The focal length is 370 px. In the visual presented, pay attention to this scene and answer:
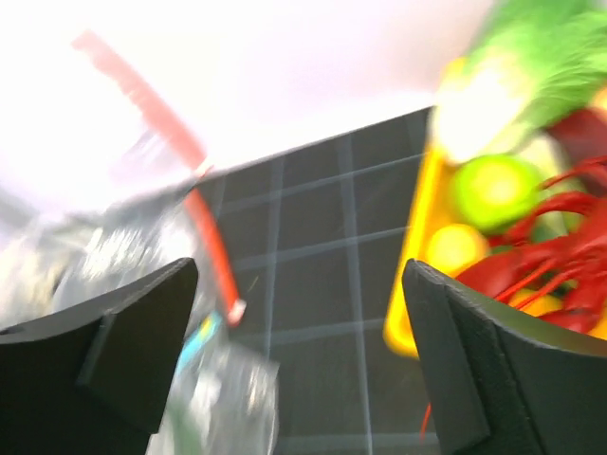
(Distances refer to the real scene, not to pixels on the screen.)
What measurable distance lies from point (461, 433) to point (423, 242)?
0.268m

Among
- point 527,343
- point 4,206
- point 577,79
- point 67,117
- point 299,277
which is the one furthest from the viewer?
point 4,206

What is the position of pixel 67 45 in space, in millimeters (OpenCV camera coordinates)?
(-313, -241, 485)

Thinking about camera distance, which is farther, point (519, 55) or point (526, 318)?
point (519, 55)

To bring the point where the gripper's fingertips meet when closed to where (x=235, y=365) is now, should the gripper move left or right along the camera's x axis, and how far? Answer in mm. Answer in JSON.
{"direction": "left", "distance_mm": 74}

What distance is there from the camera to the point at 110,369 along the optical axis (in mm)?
87

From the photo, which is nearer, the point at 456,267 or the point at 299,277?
the point at 456,267

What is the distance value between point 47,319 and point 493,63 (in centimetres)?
38.4

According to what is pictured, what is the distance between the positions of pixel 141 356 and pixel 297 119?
0.514m

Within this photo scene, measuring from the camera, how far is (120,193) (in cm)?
64.3

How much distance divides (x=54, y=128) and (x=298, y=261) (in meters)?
0.423

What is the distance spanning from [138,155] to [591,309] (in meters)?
0.600

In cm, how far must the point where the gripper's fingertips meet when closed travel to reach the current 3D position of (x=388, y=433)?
25.8

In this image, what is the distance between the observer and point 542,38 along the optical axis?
32.0 centimetres

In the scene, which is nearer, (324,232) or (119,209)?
(324,232)

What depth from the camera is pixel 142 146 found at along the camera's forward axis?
0.587m

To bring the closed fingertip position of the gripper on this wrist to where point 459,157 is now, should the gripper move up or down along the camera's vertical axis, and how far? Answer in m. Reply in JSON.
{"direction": "up", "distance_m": 0.089}

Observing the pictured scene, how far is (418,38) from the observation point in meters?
0.469

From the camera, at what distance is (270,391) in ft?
1.286

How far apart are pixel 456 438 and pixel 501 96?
0.328 meters

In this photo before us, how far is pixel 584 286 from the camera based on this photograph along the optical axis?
0.251m

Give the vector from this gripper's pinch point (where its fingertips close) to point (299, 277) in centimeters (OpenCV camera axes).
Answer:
(-0.4, 4.4, 30.8)

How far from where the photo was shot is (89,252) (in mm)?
585

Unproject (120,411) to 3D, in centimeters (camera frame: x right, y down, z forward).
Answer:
(-4.6, 4.6, 9.2)

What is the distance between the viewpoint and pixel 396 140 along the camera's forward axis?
51.8 cm

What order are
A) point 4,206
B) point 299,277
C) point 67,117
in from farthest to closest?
1. point 4,206
2. point 67,117
3. point 299,277

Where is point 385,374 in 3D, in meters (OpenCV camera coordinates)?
(0.078, 0.143, 0.358)
